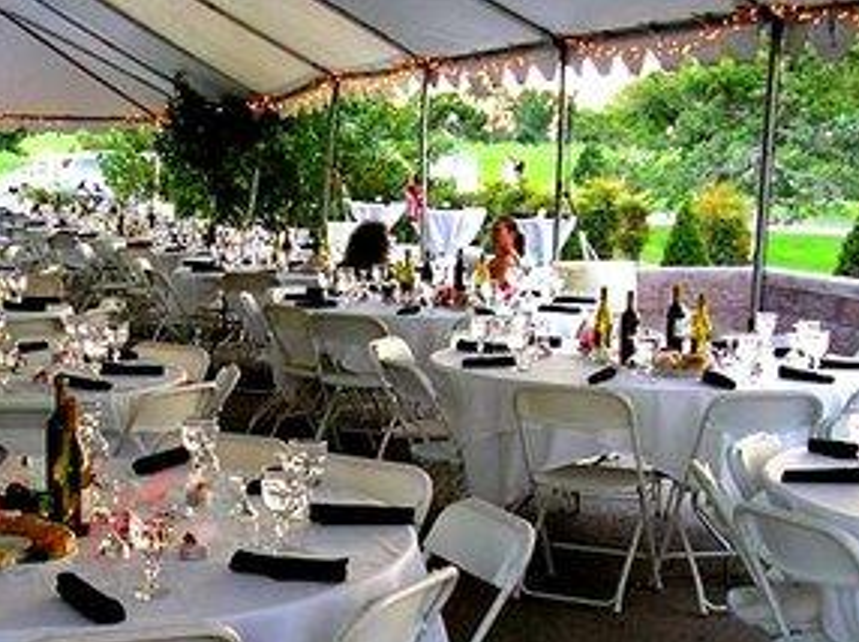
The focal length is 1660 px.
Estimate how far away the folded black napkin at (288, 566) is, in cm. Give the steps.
Edges: (228, 563), (348, 572)
Real span ≈ 26.4 cm
Span in pixels = √((348 - 228)² + (572 - 563)²) = 120 px
Distance = focal length · real span / span in pixels = 1660 · 26.4 / 120 = 365.2 cm
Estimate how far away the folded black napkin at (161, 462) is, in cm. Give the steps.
Edges: (132, 470), (190, 451)
Real span ≈ 17.6 cm
Span in pixels = √((190 - 132)² + (470 - 451)²) = 61 px
Distance = focal length · real span / span in pixels = 1660 · 17.6 / 61 = 479.0 cm
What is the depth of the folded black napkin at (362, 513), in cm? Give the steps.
Edges: (308, 513), (415, 513)
Real span ≈ 26.7 cm
Span in pixels = 415 - 308 = 107 px
Distance = focal length · real span / span in pixels = 1660 · 26.7 / 107 = 414.2 cm
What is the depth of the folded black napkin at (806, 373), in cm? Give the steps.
Edges: (777, 371), (834, 378)
Real span ≈ 24.8 cm
Span in pixels = √((834 - 777)² + (378 - 371)²) = 57 px
Distance = focal length · real span / span in pixels = 1660 · 24.8 / 57 = 722.2 cm
